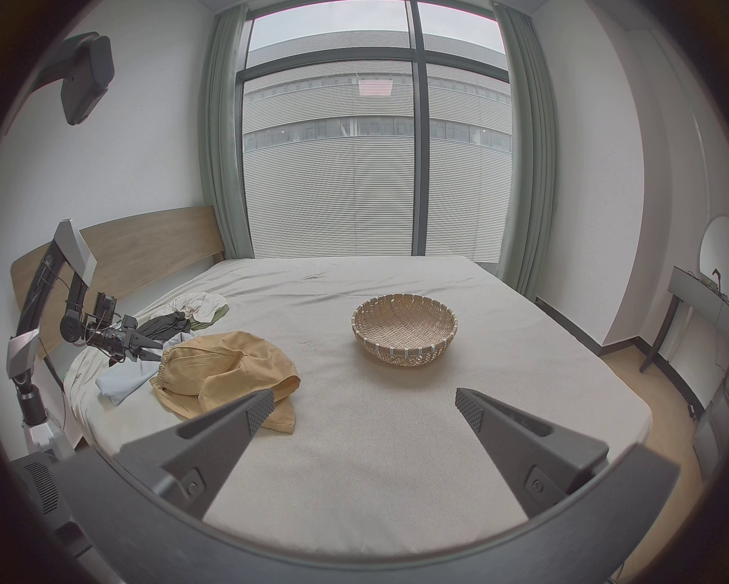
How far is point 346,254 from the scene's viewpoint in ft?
5.051

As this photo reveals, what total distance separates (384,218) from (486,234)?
0.818 meters

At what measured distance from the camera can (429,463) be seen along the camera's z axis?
0.236 meters

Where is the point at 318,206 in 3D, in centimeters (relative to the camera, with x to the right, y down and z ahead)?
(-34.9, -65.2, 140.5)

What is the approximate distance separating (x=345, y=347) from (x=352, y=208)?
1191mm

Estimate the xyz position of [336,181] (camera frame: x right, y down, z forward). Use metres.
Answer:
(-0.208, -0.823, 1.333)

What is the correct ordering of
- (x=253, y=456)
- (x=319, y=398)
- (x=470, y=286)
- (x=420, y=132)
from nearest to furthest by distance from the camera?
(x=253, y=456) → (x=319, y=398) → (x=470, y=286) → (x=420, y=132)

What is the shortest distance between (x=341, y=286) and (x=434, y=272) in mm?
530

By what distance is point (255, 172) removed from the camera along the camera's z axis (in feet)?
4.253

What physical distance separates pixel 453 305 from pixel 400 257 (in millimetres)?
715

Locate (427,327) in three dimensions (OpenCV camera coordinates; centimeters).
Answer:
(18.9, 10.5, 56.6)

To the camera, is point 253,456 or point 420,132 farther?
point 420,132

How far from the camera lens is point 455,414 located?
31.1 centimetres

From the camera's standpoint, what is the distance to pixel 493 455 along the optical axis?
5.6 cm

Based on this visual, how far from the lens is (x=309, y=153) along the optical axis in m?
1.252

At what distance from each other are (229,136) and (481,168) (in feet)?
6.152

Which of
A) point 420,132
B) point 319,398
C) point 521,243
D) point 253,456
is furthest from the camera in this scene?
point 521,243

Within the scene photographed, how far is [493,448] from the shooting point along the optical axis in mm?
58

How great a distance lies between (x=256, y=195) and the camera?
53.83 inches

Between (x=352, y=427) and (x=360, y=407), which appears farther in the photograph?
(x=360, y=407)

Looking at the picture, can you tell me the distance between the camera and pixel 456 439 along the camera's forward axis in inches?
10.45

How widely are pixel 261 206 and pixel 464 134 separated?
1.645m

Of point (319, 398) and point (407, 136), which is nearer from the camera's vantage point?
point (319, 398)
